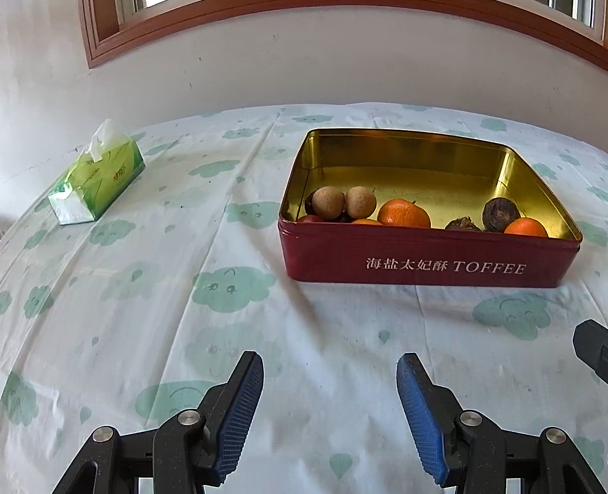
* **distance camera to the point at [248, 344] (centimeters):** 18.5
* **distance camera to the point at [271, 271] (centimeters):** 23.1
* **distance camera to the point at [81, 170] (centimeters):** 32.3
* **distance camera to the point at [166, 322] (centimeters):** 20.4
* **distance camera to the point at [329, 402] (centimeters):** 15.2
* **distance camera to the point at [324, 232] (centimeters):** 19.1
